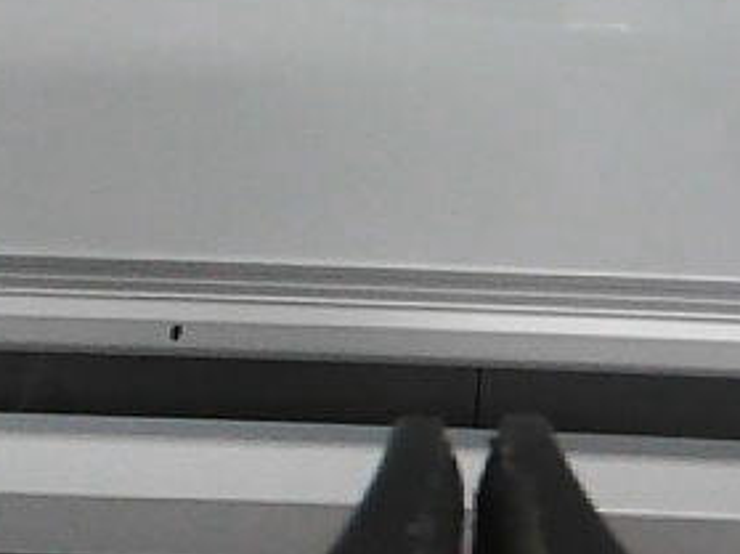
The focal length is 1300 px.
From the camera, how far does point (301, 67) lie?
0.25 m

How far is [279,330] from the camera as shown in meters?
0.26

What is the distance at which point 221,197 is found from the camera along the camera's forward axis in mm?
262

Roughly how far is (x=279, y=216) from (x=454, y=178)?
3.6 centimetres

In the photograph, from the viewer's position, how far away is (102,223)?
10.57 inches

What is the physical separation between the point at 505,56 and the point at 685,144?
3.9 centimetres

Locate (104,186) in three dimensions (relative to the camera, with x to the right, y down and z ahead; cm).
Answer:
(-5.2, -1.8, 26.4)

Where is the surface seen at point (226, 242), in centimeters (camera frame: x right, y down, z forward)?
(-2.9, -0.7, 26.9)

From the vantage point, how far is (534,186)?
0.26m

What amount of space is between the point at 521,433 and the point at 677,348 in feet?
0.49

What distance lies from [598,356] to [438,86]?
0.06 m

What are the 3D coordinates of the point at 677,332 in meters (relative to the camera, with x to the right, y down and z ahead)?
(0.059, 0.011, 0.249)

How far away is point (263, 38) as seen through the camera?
24.4cm

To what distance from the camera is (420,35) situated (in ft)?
0.79

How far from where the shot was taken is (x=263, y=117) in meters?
0.25

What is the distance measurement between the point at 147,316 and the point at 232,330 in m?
0.02

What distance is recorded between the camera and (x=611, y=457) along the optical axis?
10.68 inches

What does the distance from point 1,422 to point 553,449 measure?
20.2 centimetres
